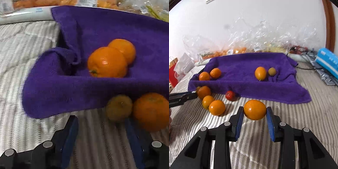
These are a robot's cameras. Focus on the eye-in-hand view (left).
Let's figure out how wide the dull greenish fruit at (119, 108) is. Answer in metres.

Somewhere near 0.026 m.

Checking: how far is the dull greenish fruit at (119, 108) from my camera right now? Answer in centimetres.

12.0 cm.

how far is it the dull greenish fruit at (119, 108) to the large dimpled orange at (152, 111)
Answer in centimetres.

Roughly 3.1 cm in a straight line.

